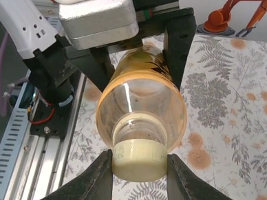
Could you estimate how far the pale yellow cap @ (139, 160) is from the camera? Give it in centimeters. Approximately 13.5 centimeters.
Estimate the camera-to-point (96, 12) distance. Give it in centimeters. Approximately 15.2 centimeters.
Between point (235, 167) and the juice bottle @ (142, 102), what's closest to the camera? The juice bottle @ (142, 102).
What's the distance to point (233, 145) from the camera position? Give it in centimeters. Approximately 54.5 centimeters.
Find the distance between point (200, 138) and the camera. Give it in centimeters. Approximately 55.2 centimeters.
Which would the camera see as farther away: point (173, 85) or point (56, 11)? Point (56, 11).
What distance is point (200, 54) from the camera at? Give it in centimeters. Approximately 69.7 centimeters.
